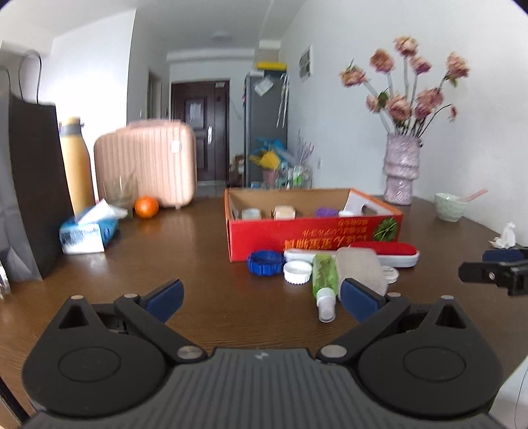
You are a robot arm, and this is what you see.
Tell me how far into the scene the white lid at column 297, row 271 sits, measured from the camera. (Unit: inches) 13.5 in from the camera.
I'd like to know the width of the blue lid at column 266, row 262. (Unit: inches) roughly 2.1 in
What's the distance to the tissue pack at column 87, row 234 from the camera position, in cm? Roughly 38.4 cm.
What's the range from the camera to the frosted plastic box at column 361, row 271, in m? Roughly 0.293 m from the viewpoint.
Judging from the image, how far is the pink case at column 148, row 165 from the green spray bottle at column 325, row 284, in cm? 55.2 cm or so.
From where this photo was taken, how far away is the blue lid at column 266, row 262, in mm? It's 358 mm away.
